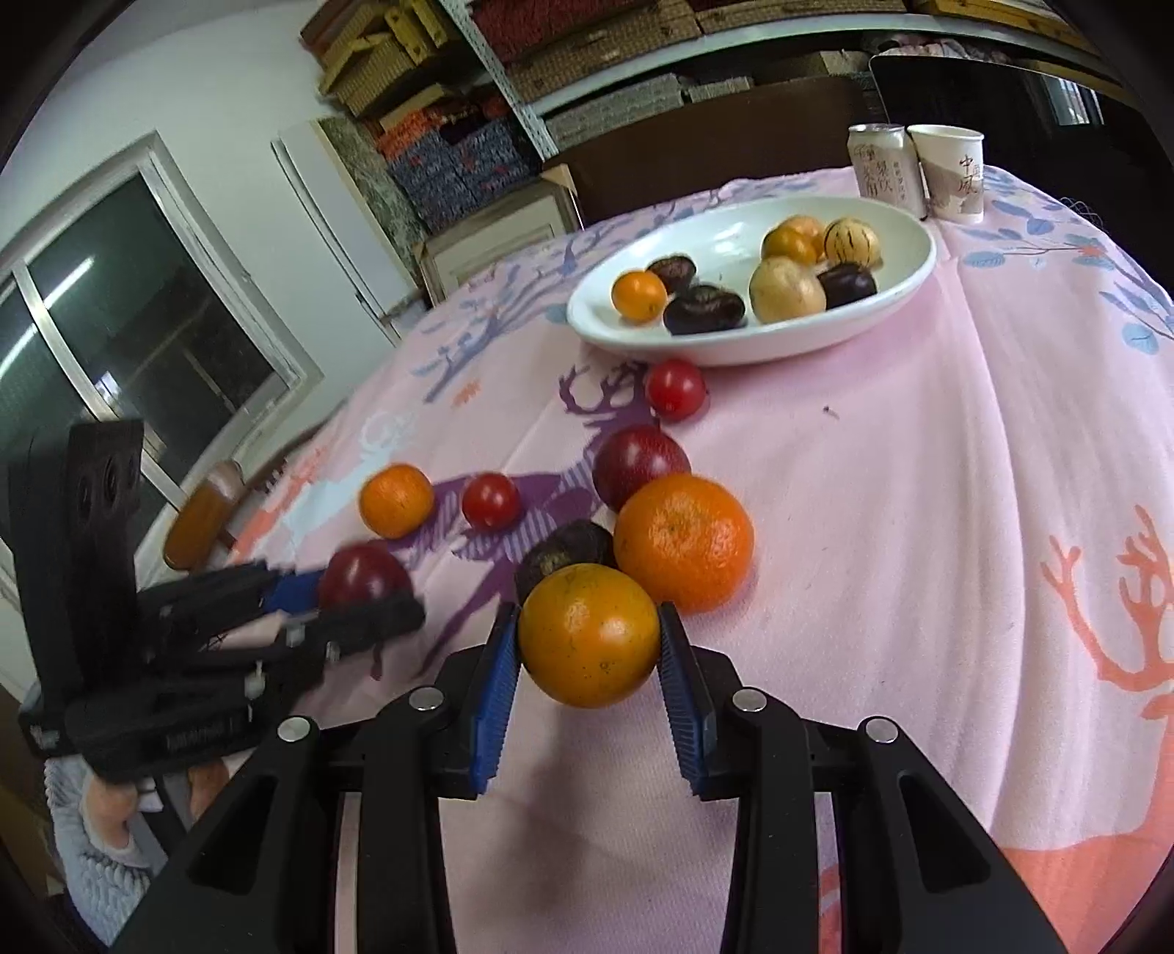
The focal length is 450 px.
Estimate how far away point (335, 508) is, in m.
0.328
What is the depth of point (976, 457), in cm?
12.6
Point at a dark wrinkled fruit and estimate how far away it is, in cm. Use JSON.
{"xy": [560, 553], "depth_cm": 16.5}
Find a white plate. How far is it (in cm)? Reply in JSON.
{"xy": [906, 290], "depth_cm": 15.7}
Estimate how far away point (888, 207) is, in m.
0.221
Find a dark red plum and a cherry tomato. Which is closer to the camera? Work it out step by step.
Dark red plum: at (640, 464), depth: about 16.5 cm
Cherry tomato: at (676, 388), depth: about 20.3 cm
Compare the depths: 16.5 < 20.3
Closer: dark red plum
